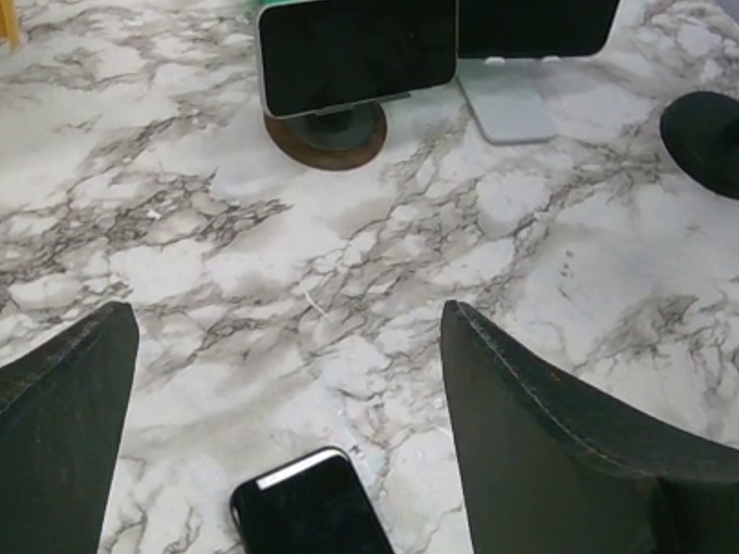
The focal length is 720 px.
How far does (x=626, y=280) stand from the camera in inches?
21.18

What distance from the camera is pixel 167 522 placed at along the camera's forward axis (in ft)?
1.222

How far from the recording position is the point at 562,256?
0.533 m

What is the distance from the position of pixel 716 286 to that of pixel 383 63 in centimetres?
30.6

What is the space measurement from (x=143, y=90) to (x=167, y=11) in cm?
8.9

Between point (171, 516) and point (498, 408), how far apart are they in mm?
315

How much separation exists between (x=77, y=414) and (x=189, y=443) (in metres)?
0.298

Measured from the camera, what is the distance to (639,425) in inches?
3.46

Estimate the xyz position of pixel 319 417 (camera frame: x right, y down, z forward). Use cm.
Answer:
(-3.0, 8.1, 42.3)

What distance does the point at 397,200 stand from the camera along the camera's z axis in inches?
20.38

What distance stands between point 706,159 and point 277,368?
409 mm

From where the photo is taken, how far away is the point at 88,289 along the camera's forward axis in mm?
421

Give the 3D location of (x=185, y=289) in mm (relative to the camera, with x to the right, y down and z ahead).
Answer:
(-114, 8, 438)

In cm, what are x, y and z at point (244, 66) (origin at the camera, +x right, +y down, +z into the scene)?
(-9.7, -16.3, 54.2)

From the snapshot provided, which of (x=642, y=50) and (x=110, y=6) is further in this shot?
(x=642, y=50)

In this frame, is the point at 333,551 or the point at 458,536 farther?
the point at 458,536

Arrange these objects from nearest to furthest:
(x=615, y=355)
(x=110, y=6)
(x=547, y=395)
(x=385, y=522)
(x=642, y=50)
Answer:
1. (x=547, y=395)
2. (x=385, y=522)
3. (x=615, y=355)
4. (x=110, y=6)
5. (x=642, y=50)

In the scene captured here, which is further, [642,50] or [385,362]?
[642,50]

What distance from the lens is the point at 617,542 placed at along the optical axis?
0.213 ft

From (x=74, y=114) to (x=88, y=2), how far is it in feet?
0.381

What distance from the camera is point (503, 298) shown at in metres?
0.499

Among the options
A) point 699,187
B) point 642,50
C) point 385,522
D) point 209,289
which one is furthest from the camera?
point 642,50

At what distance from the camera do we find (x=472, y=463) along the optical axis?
4.78 inches
